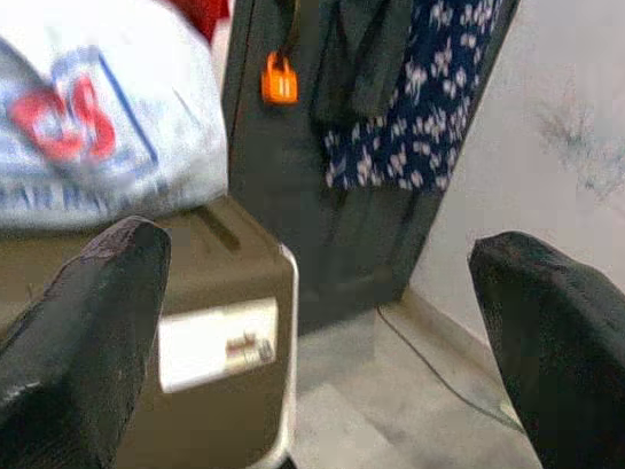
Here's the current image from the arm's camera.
Input: Looking at the picture, what's the actual width of the orange padlock?
Output: 0.063 m
Input: Out of the dark floral cloth and the white plastic bag, which one is the farther away?
Output: The dark floral cloth
Input: Depth reading at the orange padlock?
Output: 0.837 m
